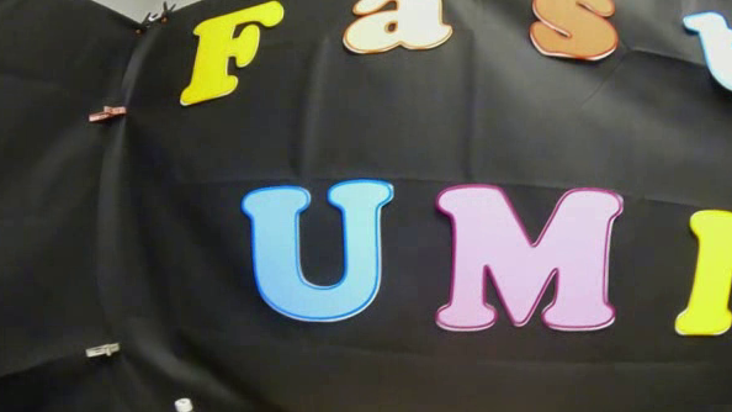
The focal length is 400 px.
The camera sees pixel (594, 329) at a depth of 66.4 cm.
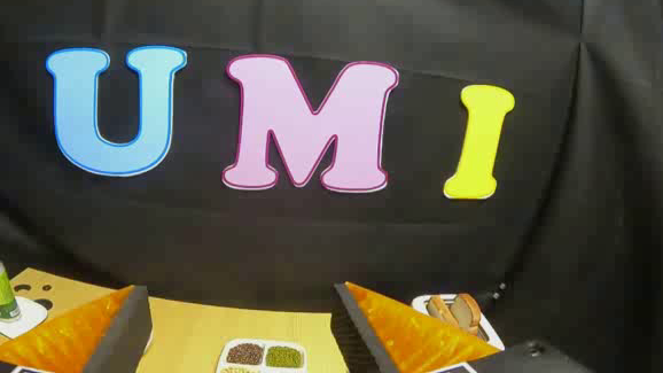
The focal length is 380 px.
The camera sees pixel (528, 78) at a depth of 82.1 cm.
